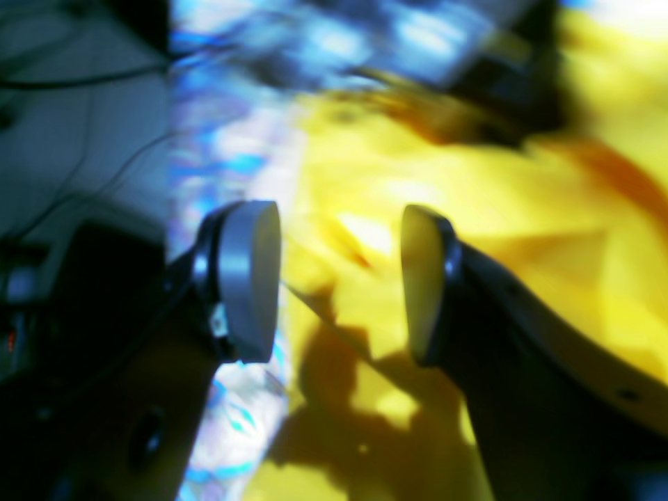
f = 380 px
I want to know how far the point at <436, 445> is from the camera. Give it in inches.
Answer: 6.9 inches
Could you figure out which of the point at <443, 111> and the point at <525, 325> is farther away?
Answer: The point at <443, 111>
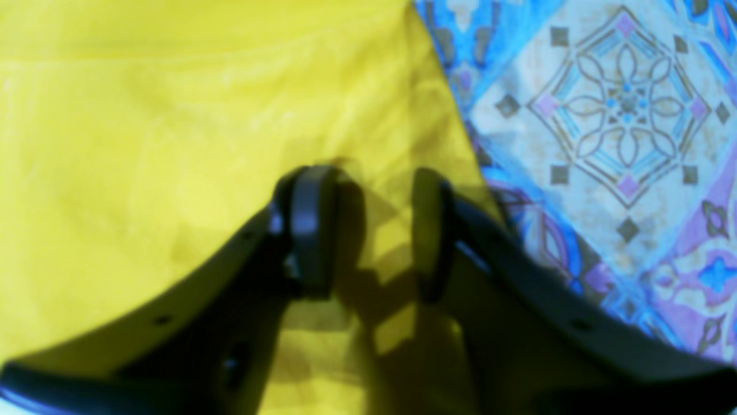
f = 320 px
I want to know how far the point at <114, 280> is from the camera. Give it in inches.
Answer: 4.6 inches
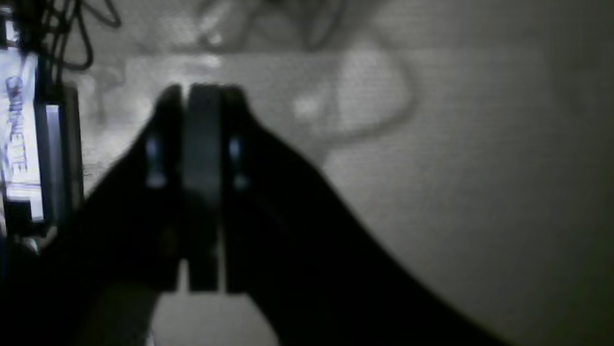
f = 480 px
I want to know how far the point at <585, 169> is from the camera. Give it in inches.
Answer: 20.2 inches
